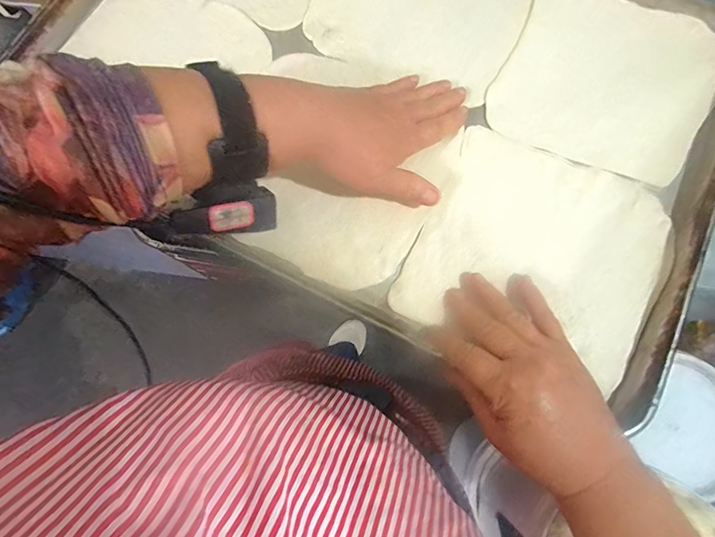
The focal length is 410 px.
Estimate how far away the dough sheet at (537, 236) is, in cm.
34.2
